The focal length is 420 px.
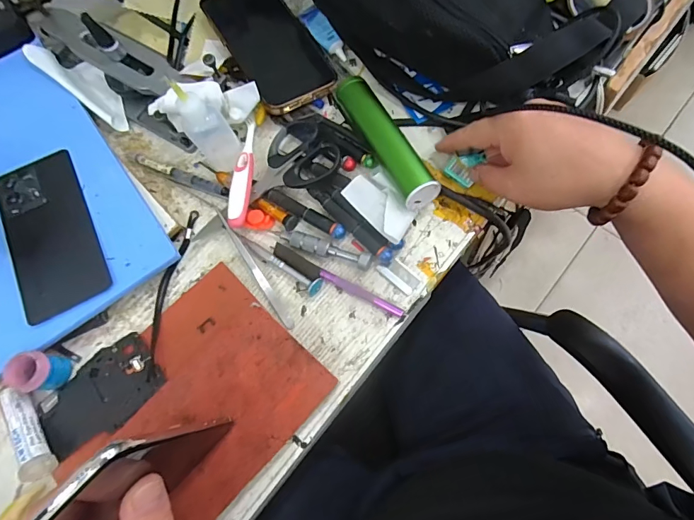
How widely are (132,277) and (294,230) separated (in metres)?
0.14

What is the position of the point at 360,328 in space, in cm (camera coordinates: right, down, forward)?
(1.3, 6.0, 36.0)

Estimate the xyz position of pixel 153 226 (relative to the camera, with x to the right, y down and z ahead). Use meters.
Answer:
(-0.170, -0.030, 0.392)

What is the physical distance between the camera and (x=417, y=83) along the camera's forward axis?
0.43 metres

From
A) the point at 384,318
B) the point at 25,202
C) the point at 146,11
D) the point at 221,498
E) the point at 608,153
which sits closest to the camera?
the point at 608,153

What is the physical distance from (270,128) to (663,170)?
1.146ft

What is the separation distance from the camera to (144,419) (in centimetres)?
33.1

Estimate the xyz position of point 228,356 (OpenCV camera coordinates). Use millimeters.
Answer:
(-91, 76, 337)

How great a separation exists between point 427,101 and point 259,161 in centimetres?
18.0

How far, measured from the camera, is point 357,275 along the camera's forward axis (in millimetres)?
375

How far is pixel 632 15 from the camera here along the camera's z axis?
38.9 centimetres

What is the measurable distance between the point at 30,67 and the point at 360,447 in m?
0.59

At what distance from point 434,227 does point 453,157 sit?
0.07 m

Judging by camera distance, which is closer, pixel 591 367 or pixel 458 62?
pixel 458 62

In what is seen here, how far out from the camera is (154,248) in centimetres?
38.7

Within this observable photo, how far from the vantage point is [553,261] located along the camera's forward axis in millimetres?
1083

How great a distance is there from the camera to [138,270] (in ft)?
1.24

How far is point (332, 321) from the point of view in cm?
36.6

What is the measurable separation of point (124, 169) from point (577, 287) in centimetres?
107.1

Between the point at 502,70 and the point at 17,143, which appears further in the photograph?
the point at 17,143

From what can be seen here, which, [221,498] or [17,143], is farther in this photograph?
[17,143]

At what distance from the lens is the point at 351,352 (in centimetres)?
35.4

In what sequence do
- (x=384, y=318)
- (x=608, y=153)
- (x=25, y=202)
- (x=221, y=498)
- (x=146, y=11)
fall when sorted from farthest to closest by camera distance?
(x=146, y=11), (x=25, y=202), (x=384, y=318), (x=221, y=498), (x=608, y=153)
